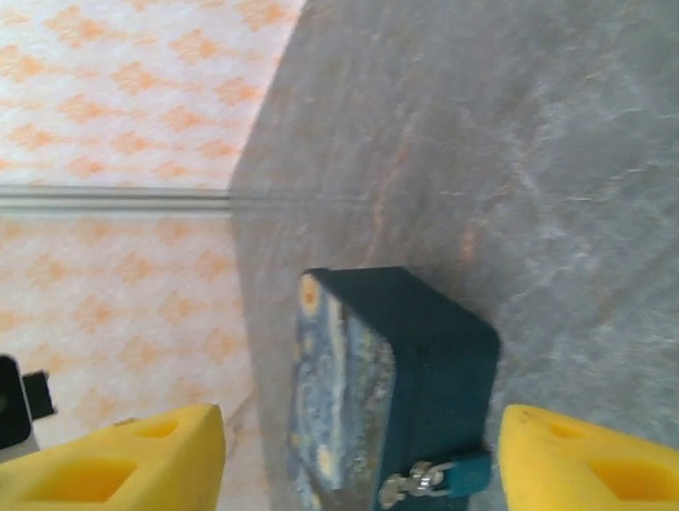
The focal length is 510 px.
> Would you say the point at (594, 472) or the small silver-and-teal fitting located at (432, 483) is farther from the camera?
the small silver-and-teal fitting located at (432, 483)
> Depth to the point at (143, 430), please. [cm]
approx. 8.1 cm
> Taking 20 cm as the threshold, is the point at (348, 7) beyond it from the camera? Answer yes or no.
yes
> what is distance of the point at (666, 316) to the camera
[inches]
approx. 7.8 in
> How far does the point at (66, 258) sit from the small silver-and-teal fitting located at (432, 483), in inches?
approx. 28.4 in
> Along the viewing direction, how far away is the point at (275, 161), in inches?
approx. 25.1 in
